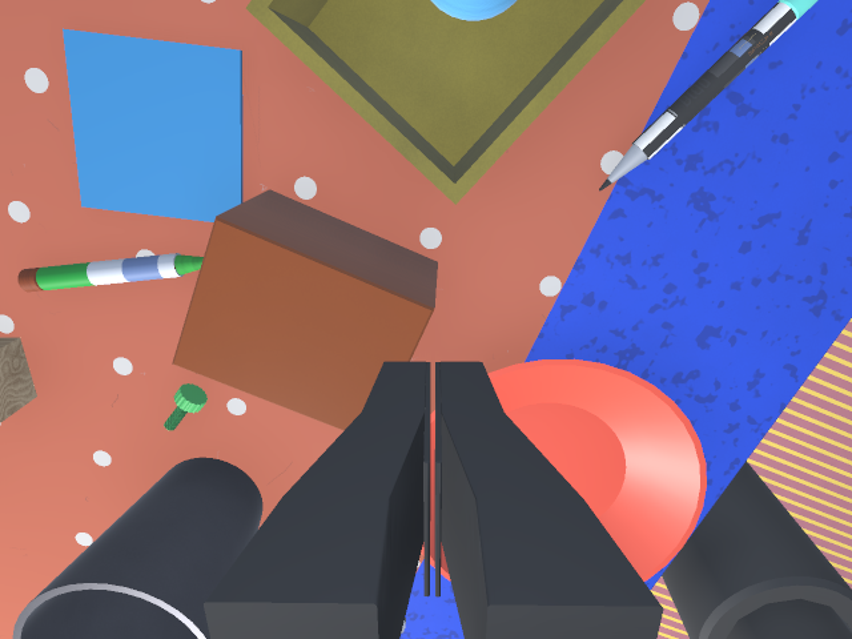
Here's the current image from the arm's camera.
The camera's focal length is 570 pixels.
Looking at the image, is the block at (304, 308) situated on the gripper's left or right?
Left.

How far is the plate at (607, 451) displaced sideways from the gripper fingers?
Right 8.8 cm.

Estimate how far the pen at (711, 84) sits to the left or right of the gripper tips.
Right 10.7 cm.

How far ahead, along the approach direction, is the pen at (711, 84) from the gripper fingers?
About 15.3 cm.

